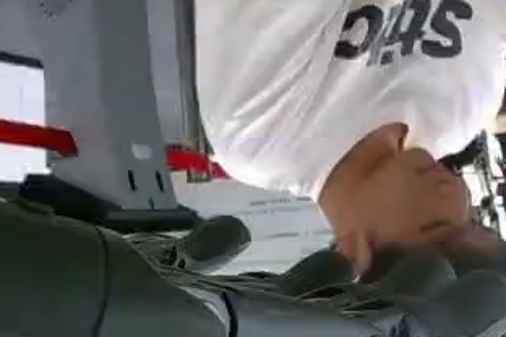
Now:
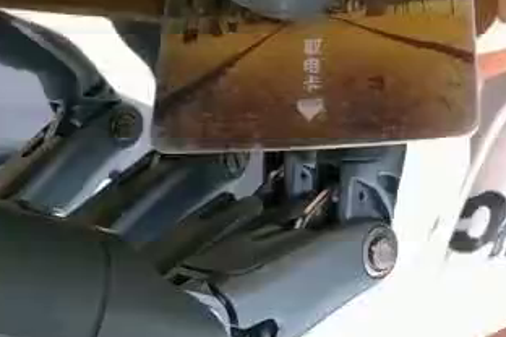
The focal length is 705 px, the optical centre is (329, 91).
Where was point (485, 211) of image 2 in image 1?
[364, 22]
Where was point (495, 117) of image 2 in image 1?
out of view
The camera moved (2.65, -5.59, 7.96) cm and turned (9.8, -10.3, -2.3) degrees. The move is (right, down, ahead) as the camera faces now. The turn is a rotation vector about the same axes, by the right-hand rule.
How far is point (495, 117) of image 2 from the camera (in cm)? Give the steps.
In image 1: out of view, so can't triangulate
Depth by eye ≈ 69.3 cm
